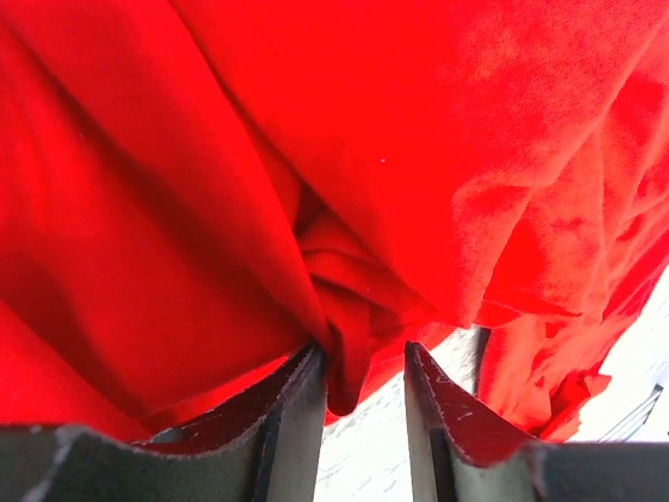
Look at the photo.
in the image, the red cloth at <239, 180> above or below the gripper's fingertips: above
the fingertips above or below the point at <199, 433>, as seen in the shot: above
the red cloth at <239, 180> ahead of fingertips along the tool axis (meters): 0.016
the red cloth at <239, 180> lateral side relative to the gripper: left
